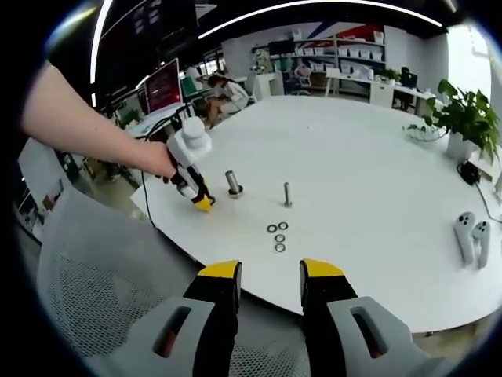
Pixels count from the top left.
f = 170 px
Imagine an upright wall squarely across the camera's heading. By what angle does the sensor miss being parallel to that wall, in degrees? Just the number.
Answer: 41
